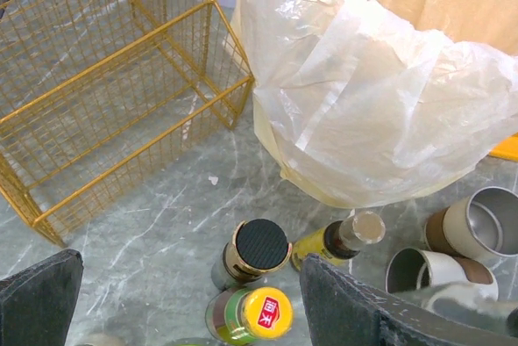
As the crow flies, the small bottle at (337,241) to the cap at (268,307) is 128 millimeters.
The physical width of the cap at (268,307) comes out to 31 millimeters.
